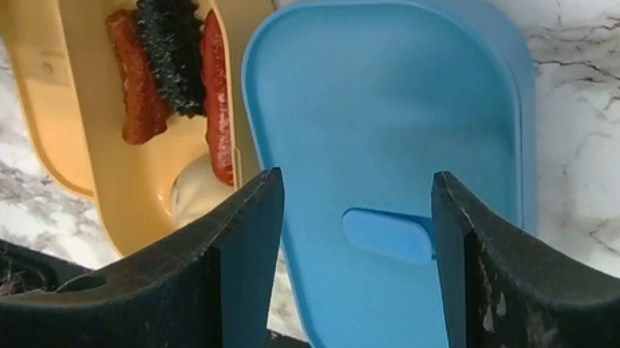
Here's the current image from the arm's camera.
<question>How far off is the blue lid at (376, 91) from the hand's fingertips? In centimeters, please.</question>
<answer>about 4.5 centimetres</answer>
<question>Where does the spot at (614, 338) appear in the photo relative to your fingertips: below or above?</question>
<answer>below</answer>
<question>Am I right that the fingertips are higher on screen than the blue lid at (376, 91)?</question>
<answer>no</answer>
